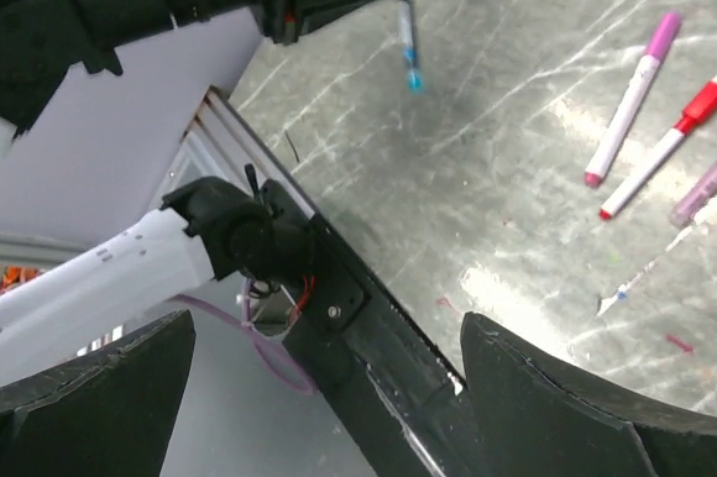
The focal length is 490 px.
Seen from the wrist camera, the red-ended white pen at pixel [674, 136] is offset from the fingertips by 22.5 centimeters right.
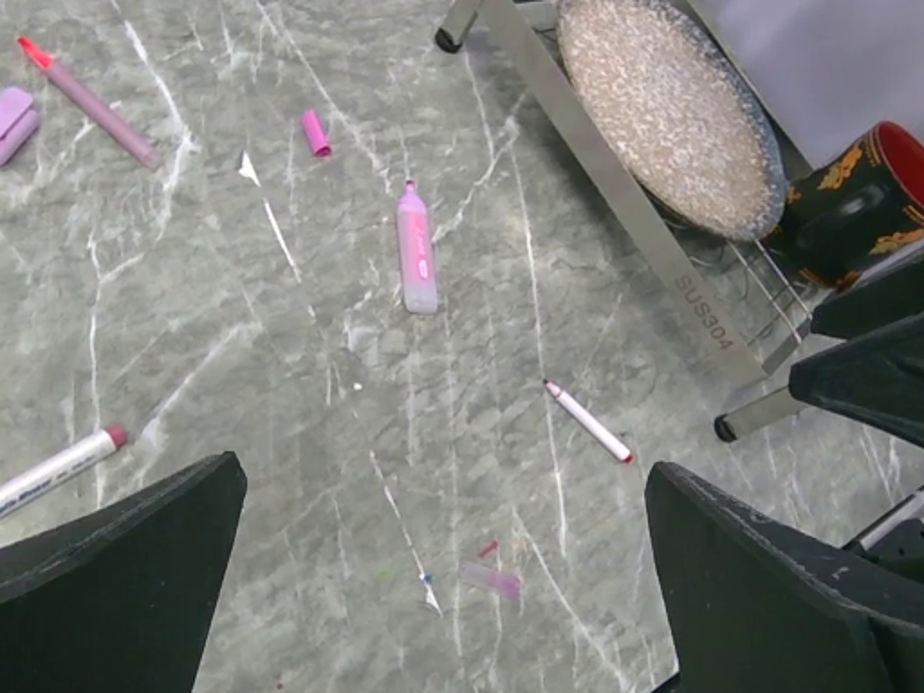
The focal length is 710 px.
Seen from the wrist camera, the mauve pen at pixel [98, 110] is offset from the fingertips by 22.1 centimeters left.
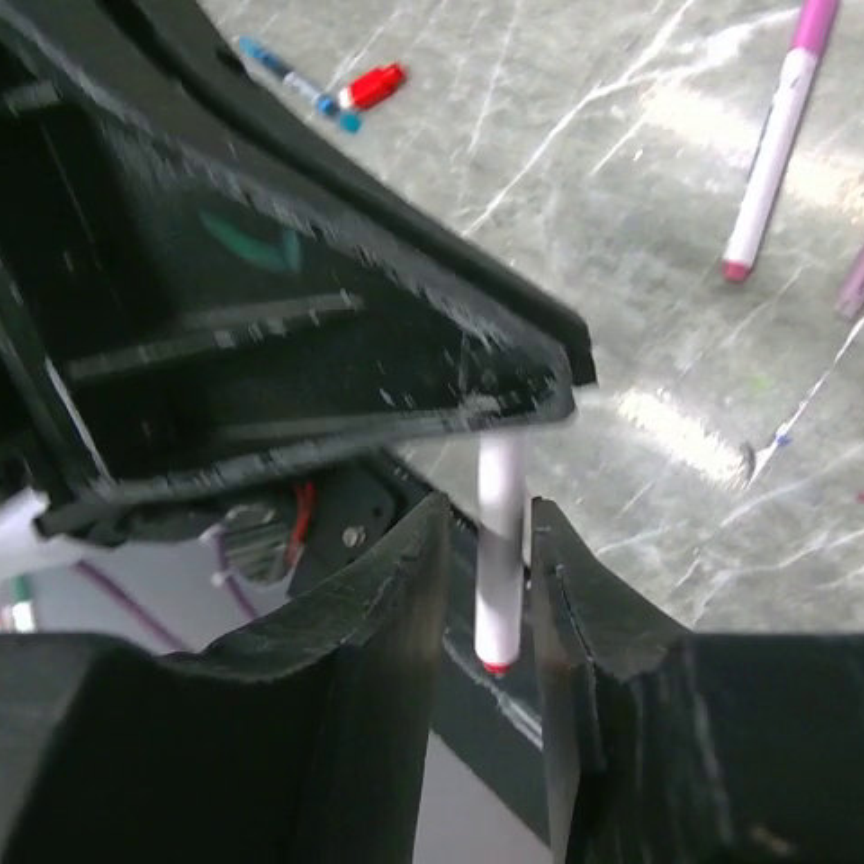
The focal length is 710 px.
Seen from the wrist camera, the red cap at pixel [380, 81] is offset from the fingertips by 7.0 centimeters left.
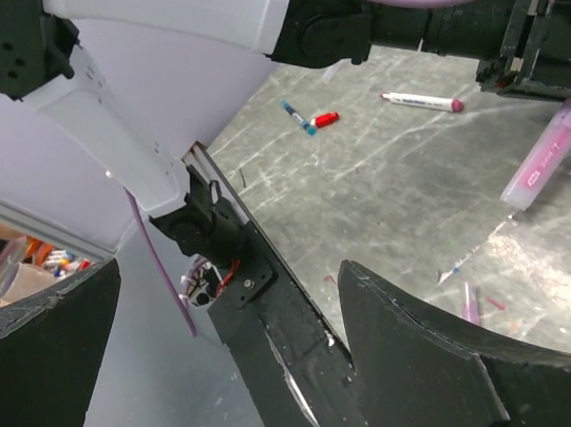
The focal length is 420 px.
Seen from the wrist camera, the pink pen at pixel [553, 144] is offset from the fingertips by 26.7 centimeters right.
